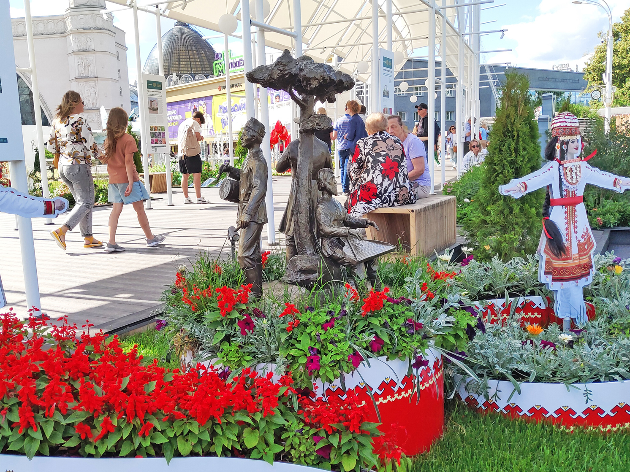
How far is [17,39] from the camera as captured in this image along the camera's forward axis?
174 feet

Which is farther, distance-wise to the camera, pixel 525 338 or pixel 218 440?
pixel 525 338

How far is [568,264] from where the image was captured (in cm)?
391

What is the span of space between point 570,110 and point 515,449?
7522 mm

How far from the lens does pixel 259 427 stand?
90.7 inches

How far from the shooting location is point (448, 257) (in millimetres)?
4460

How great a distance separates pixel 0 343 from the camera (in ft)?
9.46

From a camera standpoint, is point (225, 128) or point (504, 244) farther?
point (225, 128)

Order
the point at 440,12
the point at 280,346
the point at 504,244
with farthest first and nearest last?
the point at 440,12, the point at 504,244, the point at 280,346

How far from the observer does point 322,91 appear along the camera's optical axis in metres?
3.43

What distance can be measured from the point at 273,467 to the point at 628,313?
2960 millimetres

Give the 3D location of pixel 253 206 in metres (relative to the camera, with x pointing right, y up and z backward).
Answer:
(-0.36, 0.17, -3.31)

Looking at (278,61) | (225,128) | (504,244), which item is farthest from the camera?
(225,128)

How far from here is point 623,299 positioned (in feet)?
13.7

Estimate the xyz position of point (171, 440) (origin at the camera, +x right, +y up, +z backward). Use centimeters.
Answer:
(-57, -81, -223)

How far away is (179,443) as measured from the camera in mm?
2188

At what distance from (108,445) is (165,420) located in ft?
0.79

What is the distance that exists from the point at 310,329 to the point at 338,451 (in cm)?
54

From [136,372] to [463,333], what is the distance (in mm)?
1648

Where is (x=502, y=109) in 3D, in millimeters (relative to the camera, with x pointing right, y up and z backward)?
(1700, 1152, -5314)

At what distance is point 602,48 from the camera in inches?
1871

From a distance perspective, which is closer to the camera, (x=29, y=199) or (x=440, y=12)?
(x=29, y=199)

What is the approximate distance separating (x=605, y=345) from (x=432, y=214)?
3.08 metres
